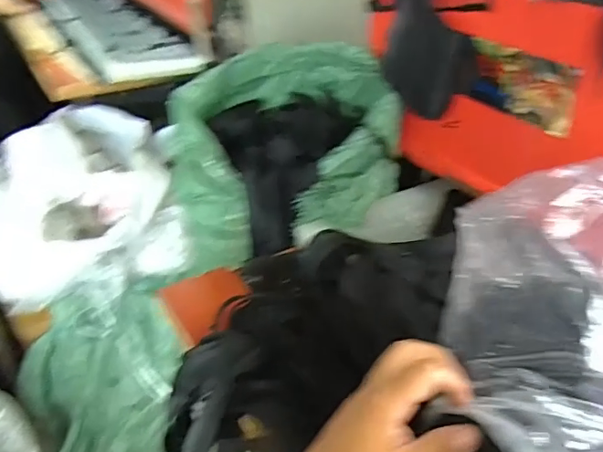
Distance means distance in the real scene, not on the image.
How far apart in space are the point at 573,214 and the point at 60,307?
1383 mm

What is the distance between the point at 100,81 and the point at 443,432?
5.329 feet

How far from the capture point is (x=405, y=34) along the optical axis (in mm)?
896

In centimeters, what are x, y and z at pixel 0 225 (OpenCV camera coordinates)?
(-74.0, -0.4, 145.9)

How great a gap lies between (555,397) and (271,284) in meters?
0.57

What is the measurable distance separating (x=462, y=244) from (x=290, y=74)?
708 mm

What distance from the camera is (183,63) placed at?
1.70 meters

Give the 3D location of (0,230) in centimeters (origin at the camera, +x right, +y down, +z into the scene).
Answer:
(-74.0, 1.0, 146.0)

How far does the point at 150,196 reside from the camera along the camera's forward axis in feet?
4.68

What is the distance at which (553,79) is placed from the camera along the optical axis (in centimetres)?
65.1

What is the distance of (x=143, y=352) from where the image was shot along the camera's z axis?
147.0 cm

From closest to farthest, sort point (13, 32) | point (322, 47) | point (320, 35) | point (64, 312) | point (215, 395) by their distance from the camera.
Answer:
point (215, 395) < point (322, 47) < point (320, 35) < point (64, 312) < point (13, 32)

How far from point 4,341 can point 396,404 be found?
1509mm

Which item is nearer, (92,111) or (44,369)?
(44,369)

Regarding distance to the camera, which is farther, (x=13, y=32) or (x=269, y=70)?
(x=13, y=32)

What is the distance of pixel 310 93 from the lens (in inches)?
41.55

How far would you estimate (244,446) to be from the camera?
60.7 centimetres

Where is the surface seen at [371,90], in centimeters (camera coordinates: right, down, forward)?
(14.5, -27.5, 101.9)

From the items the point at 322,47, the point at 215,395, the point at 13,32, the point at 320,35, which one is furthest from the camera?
the point at 13,32

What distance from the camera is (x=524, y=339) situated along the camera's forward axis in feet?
1.11

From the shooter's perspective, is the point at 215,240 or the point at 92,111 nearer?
the point at 215,240

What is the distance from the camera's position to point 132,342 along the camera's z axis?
4.795 ft

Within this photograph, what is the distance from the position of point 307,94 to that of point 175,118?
287mm
